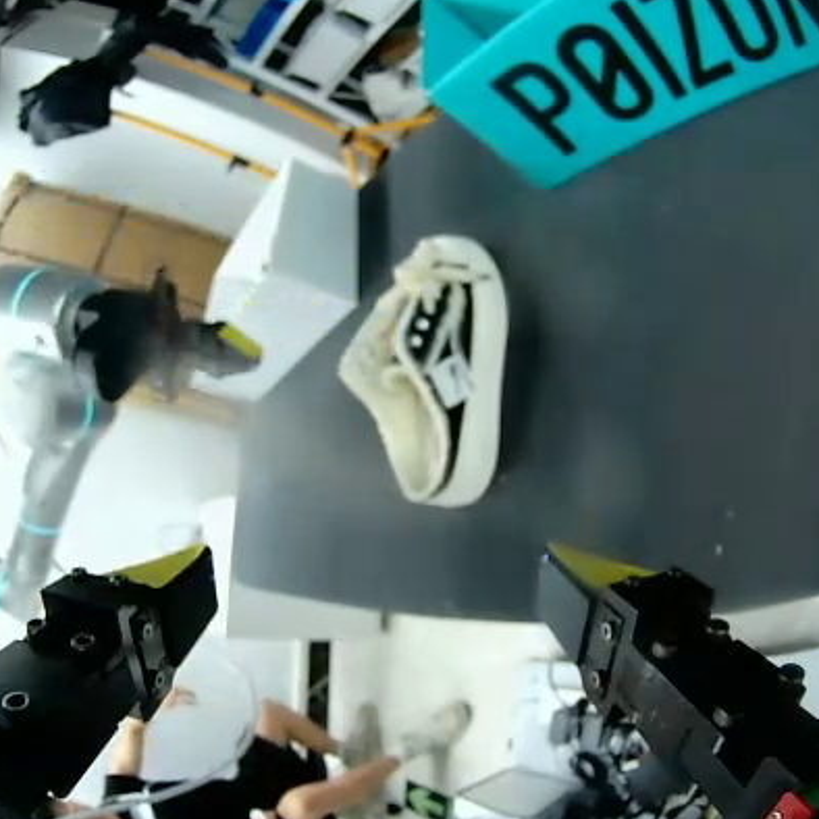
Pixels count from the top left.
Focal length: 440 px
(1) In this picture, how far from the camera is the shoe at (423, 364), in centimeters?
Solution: 33.2 centimeters
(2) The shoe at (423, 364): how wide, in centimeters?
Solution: 13.7 centimeters
